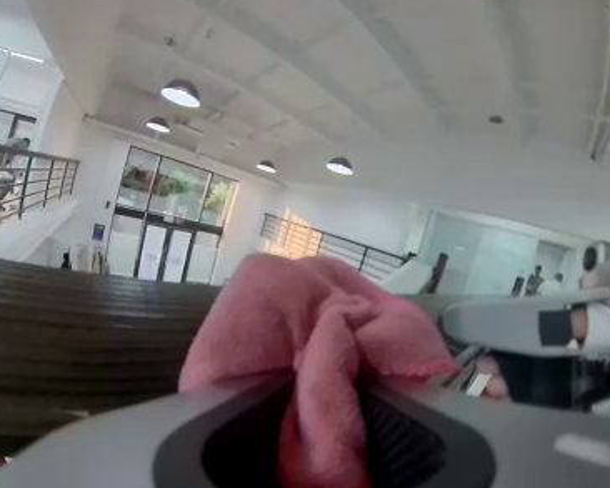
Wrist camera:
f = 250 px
1. Distance from camera to the surface at (142,234) minus distance to the surface at (94,152): what is it? Round it.
approximately 5 ft
2. What's the distance to the surface at (404,182) from the camera position? Round it.
approximately 16 ft
3. how far away is the surface at (422,129) from the camera in this shot
Round it.
approximately 15 ft
4. How far away from the viewer does the surface at (397,132) sit? Round it.
approximately 17 ft
5. From this vantage point, how far off is the surface at (149,77)? Round it.
approximately 15 ft
6. Estimate depth: the surface at (299,112). Round it.
approximately 17 ft
